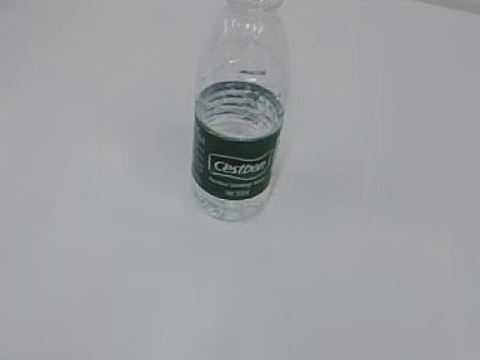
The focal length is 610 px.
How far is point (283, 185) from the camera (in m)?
0.48
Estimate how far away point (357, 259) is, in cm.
43.7
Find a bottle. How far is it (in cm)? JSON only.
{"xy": [243, 72], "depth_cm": 36.5}
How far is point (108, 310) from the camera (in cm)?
39.4
